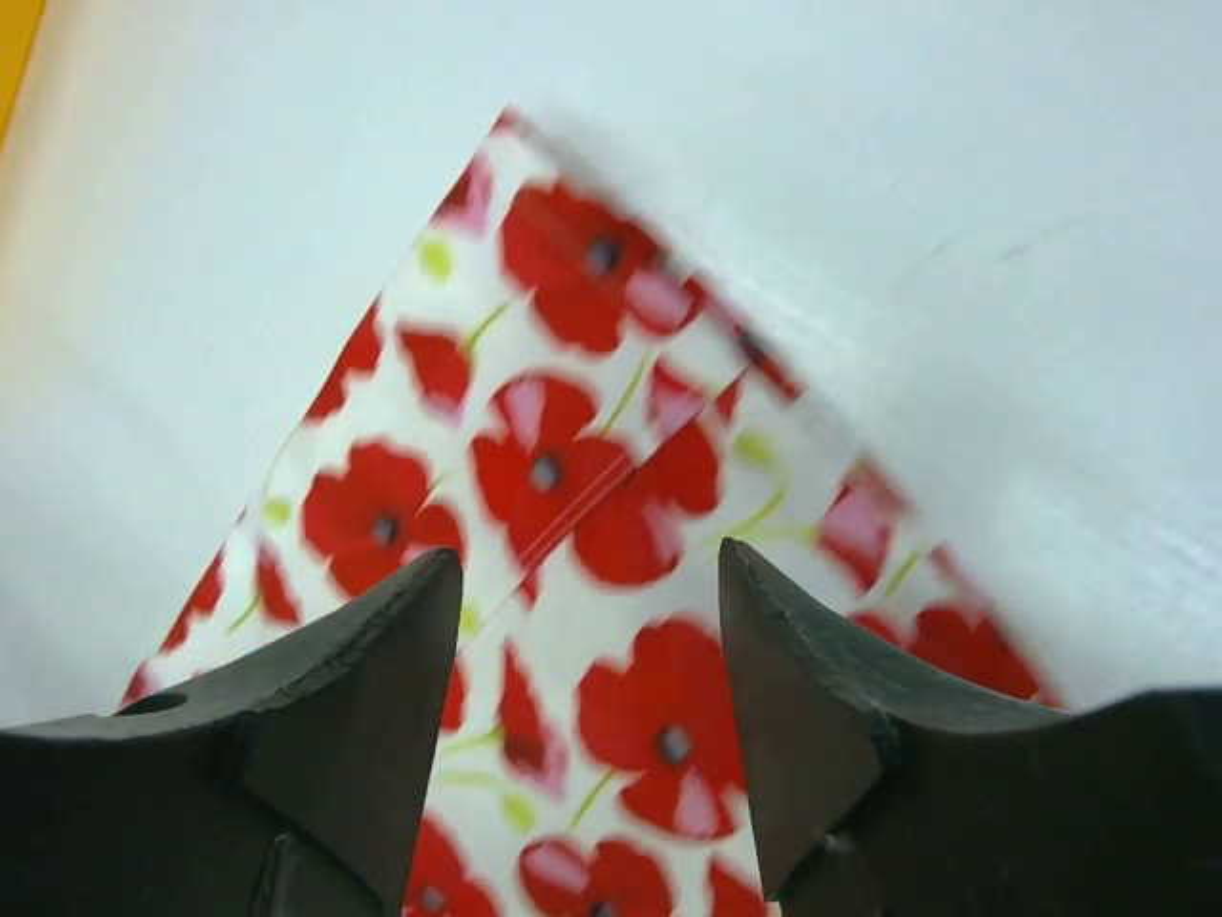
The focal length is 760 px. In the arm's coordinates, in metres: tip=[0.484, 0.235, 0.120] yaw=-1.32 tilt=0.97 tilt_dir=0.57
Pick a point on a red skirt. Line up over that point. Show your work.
Red skirt: at (573, 459)
Going straight down, the gripper lands at: (712, 535)
Offset right in the image ≈ -0.045 m
Offset up in the image ≈ 0.023 m
Image right, in the arm's axes = (cos(yaw), sin(yaw)) = (cos(-1.32), sin(-1.32)) = (0.248, -0.969)
Image up, in the arm's axes = (-sin(yaw), cos(yaw)) = (0.969, 0.248)
Move = offset right · image right + offset up · image up = -0.045 · (0.248, -0.969) + 0.023 · (0.969, 0.248) = (0.011, 0.049) m
Goal = tip + move = (0.484, 0.235) + (0.011, 0.049) = (0.495, 0.284) m
Length of the move = √(0.011² + 0.049²) = 0.050 m
Lined up to begin with (within 0.02 m)? 0.050 ≥ 0.02, so no
